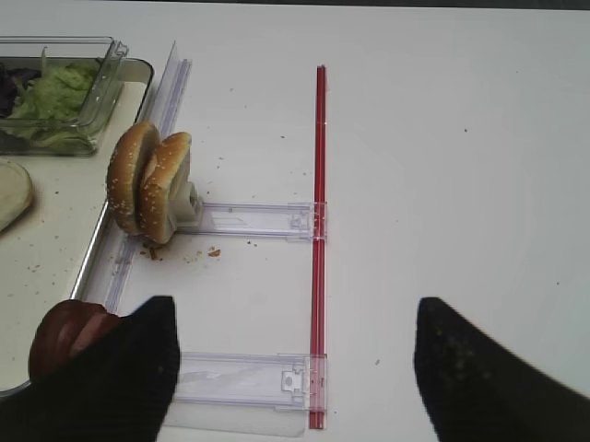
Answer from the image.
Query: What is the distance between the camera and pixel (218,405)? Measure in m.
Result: 0.309 m
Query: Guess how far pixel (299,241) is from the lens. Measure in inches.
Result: 15.2 in
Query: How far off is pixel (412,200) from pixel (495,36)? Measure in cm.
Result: 29.0 cm
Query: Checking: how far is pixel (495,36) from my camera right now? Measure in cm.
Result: 56.3 cm
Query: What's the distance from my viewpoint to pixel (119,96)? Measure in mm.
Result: 487 mm
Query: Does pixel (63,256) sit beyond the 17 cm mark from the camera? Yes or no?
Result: yes
